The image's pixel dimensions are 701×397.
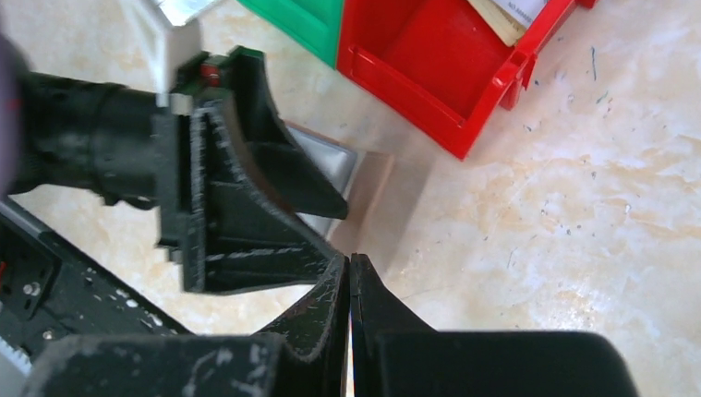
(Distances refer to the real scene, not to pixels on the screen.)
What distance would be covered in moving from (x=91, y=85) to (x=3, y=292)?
0.356 m

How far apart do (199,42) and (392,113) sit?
0.555 feet

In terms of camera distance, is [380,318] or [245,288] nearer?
[380,318]

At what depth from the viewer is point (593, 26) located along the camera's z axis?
0.277m

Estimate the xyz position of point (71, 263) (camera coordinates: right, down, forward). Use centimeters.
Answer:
(-28.2, 6.6, 40.9)

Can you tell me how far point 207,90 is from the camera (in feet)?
0.541

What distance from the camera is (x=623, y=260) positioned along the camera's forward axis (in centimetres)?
25.3

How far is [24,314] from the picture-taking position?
1.337 ft

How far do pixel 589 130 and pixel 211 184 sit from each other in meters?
0.248

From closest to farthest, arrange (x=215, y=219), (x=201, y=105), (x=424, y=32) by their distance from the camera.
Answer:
(x=201, y=105) < (x=215, y=219) < (x=424, y=32)

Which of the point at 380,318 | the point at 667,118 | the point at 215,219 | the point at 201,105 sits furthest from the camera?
the point at 667,118

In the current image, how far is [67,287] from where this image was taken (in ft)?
1.329

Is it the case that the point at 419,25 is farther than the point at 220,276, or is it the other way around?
the point at 419,25

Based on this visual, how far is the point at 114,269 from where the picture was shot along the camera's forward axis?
39.1 centimetres

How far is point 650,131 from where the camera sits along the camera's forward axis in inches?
10.12

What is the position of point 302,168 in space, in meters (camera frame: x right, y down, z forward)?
(-0.031, -0.020, 0.264)

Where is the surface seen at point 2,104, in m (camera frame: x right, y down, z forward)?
(-0.133, -0.036, 0.156)

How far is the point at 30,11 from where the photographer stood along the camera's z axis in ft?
1.570

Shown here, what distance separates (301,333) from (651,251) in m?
0.268

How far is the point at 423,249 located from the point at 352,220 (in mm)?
61

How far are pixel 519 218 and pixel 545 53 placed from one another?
12.2 cm

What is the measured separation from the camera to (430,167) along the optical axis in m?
0.303

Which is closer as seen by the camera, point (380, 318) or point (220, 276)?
point (380, 318)
